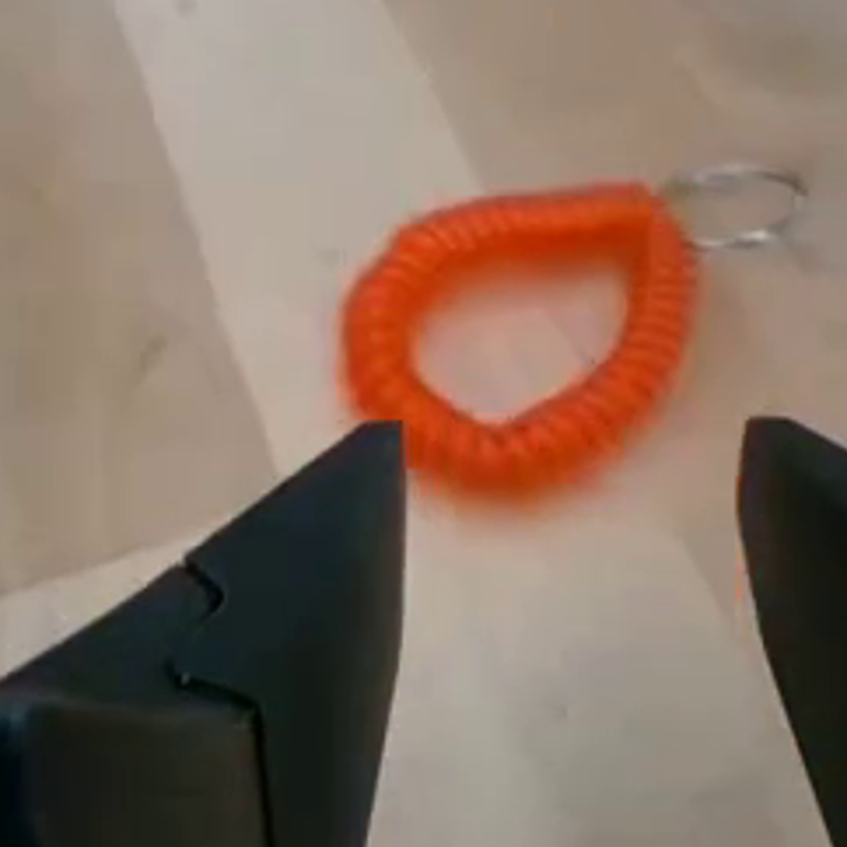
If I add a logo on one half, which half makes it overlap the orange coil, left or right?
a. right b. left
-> a
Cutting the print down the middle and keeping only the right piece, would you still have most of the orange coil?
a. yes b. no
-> a
